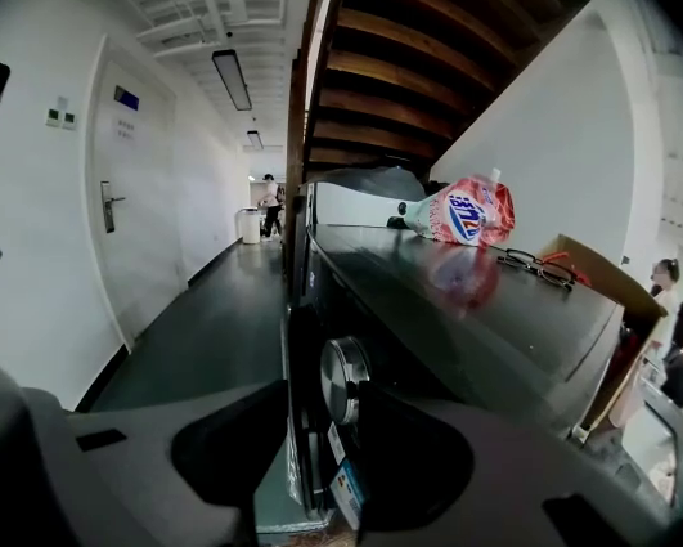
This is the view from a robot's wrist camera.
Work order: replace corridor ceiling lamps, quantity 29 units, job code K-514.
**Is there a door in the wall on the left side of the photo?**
Yes, there is a white door on the left.

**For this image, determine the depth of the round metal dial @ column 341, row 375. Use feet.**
0.4 feet

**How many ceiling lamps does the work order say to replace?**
29 units

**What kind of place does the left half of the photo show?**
An indoor corridor with white walls

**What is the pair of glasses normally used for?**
Glasses are normally worn to help a person see more clearly.

